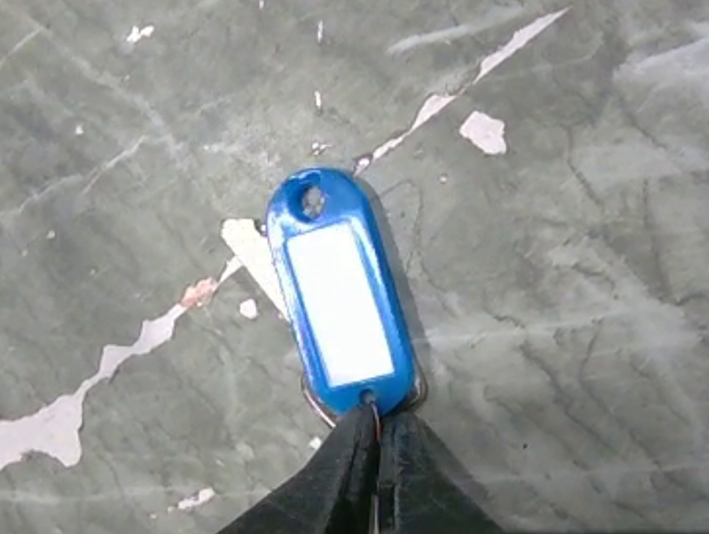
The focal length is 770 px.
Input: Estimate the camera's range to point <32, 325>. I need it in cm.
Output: about 18.6 cm
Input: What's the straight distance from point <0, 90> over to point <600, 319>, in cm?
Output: about 13.9 cm
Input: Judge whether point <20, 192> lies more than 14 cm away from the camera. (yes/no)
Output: yes
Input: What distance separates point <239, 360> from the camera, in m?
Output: about 0.164 m
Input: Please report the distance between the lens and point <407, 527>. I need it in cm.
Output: about 8.5 cm
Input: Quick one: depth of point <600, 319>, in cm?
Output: about 13.3 cm
